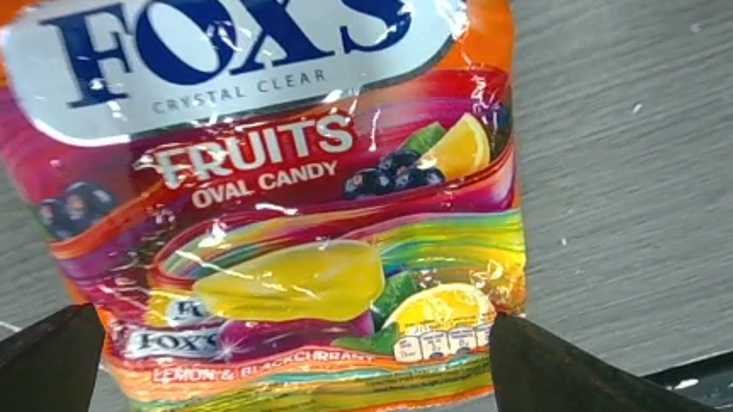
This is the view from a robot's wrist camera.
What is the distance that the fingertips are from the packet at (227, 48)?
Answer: 2.4 in.
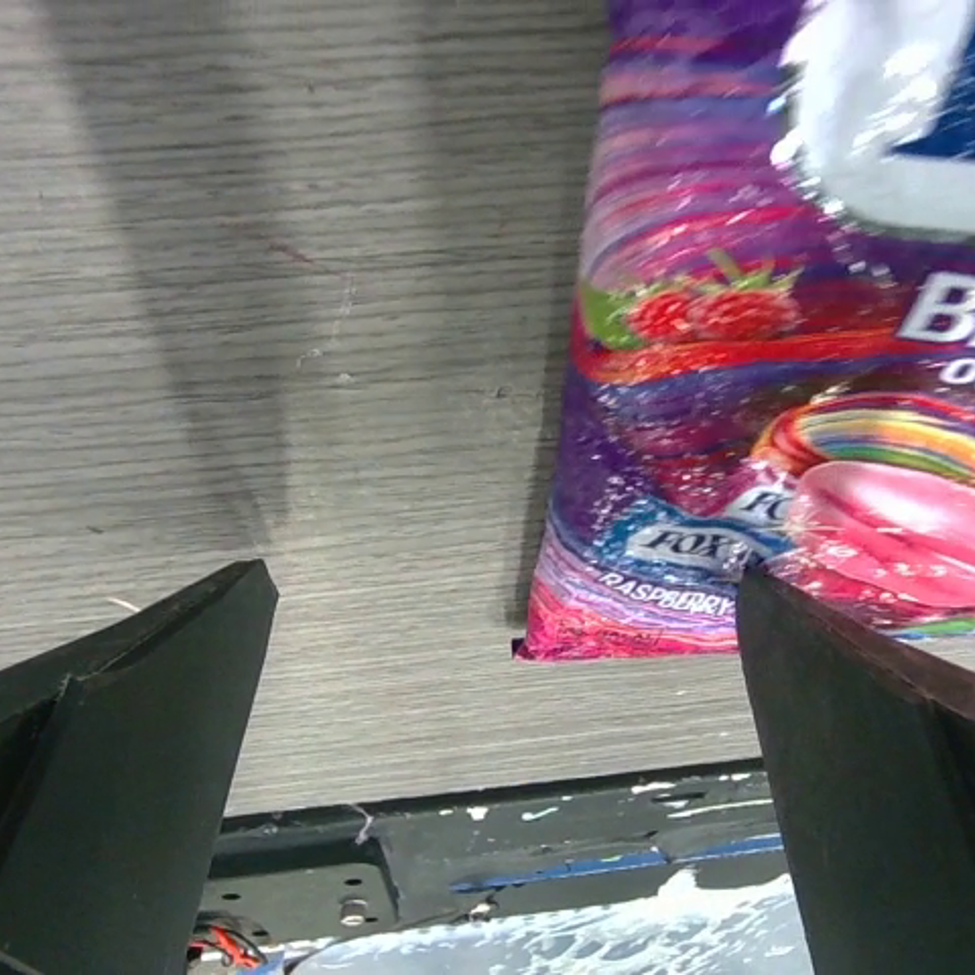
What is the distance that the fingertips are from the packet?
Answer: 3.0 in.
